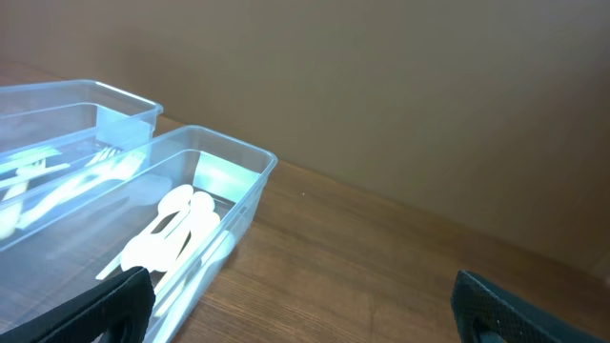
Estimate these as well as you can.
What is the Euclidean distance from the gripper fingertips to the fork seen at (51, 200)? Around 14.5 inches.
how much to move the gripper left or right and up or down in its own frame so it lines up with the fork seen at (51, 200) Left by 10.9 inches; down by 3.9 inches.
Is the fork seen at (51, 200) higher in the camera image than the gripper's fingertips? Yes.
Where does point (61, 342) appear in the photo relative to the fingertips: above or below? Below.
